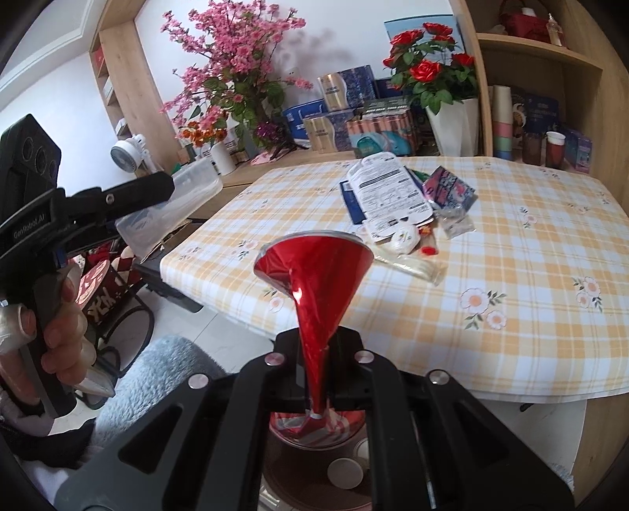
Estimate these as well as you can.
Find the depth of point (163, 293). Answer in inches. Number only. 49.1
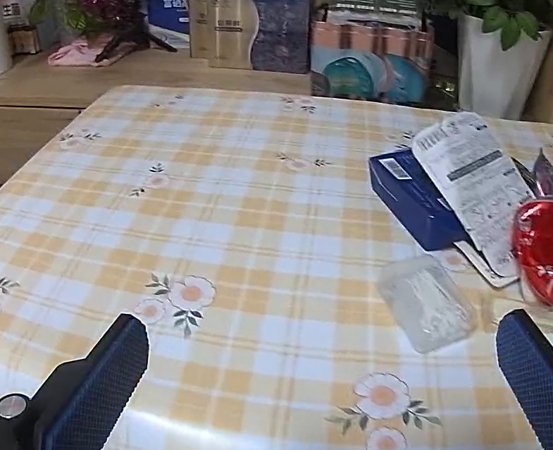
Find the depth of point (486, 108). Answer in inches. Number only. 26.8
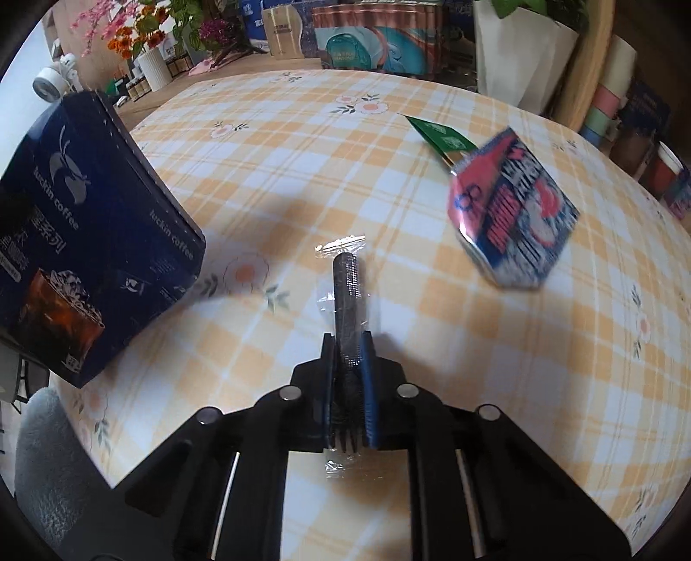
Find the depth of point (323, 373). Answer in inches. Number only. 3.6
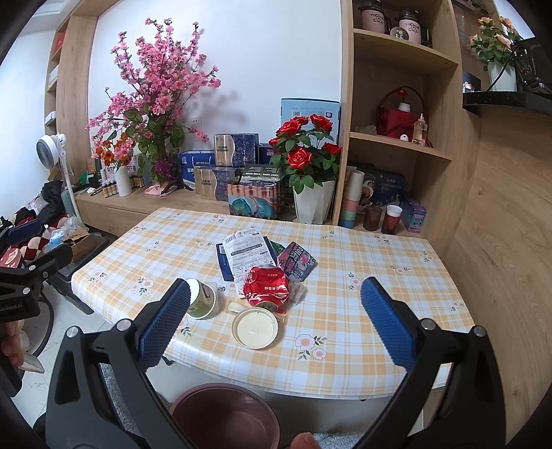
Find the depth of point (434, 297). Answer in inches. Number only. 17.6
